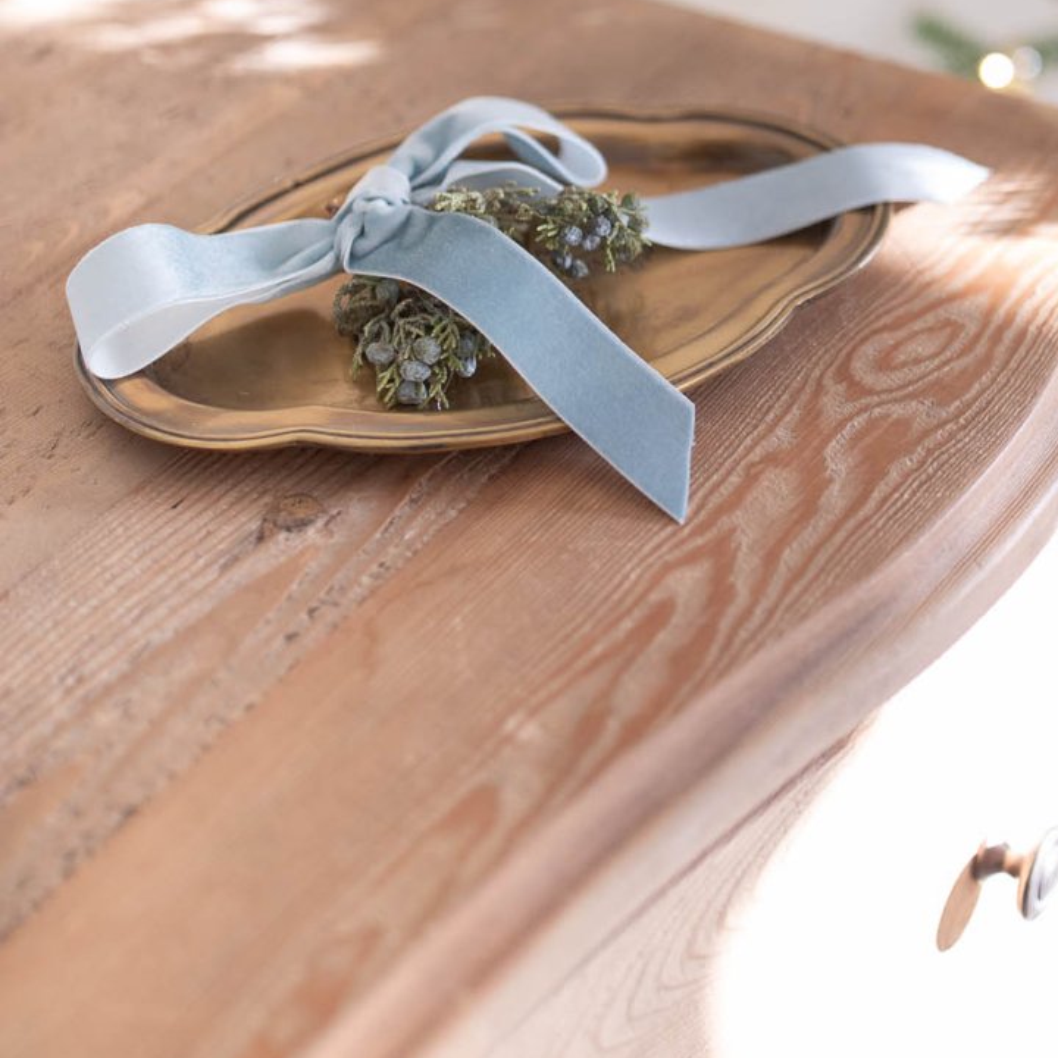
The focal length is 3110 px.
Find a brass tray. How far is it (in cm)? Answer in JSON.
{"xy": [492, 409], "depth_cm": 93.7}
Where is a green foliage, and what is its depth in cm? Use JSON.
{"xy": [434, 329], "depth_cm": 94.2}
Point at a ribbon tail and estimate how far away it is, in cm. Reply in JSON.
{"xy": [807, 194], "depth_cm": 101.2}
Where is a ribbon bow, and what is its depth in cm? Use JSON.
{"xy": [487, 263], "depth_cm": 93.9}
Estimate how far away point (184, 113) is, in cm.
109.5
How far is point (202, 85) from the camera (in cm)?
111.0
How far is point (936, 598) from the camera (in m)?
0.877
